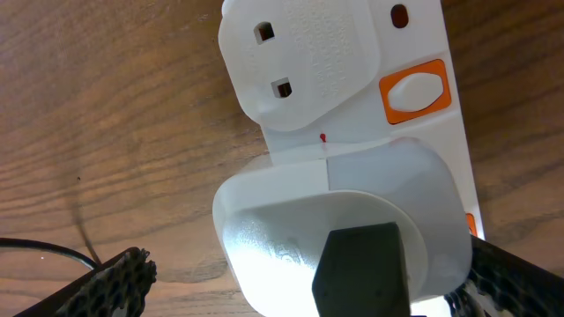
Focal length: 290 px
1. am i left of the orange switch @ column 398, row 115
Yes
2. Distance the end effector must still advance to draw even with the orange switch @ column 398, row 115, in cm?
1.7 cm
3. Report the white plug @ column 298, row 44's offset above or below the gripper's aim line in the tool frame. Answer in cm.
Up: 6.6 cm
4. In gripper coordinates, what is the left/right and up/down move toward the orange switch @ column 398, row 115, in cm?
Right: 3.8 cm; up: 4.5 cm
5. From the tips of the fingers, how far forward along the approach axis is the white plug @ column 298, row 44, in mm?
25 mm
